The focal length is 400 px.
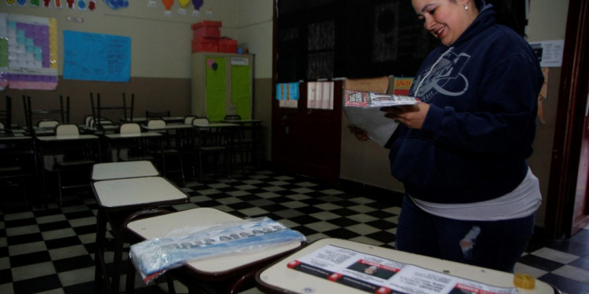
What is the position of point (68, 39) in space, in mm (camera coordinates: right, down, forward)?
(-3356, -1599, 6012)

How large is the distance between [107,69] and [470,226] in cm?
644

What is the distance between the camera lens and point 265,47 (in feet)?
22.4

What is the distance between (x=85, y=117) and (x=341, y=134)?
395cm

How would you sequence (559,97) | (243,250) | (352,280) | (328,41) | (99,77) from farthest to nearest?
(99,77) > (328,41) > (559,97) > (243,250) > (352,280)

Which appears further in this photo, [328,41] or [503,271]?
[328,41]

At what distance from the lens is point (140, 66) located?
6.67m

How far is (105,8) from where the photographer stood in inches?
247

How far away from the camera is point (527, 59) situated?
3.29ft

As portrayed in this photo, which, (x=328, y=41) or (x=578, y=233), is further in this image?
(x=328, y=41)

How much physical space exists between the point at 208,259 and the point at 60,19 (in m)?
6.19

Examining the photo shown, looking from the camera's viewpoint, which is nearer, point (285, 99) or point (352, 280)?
point (352, 280)

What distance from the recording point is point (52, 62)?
5938 mm

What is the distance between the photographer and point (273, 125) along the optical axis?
6.62 meters

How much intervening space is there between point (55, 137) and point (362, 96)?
13.8ft

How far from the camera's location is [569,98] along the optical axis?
3.24 meters

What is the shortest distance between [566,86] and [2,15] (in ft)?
22.0

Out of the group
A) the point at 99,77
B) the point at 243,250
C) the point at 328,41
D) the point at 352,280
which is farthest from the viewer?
the point at 99,77

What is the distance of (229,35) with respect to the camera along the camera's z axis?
24.7 ft

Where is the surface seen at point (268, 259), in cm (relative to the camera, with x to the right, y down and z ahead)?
(-7, 32, 114)

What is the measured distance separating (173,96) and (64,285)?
4892mm

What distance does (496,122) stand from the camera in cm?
96

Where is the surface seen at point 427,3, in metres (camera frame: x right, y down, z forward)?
(0.39, -0.42, 1.18)
